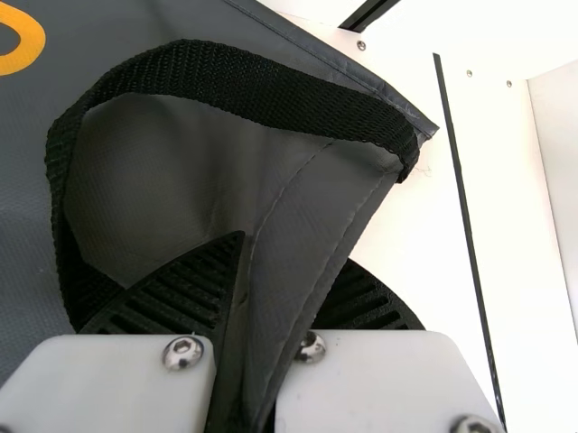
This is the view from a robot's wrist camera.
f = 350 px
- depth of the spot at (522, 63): 0.634m.
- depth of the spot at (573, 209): 0.669m.
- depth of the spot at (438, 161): 0.520m.
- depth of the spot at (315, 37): 0.395m.
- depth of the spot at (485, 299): 0.531m.
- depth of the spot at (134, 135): 0.270m.
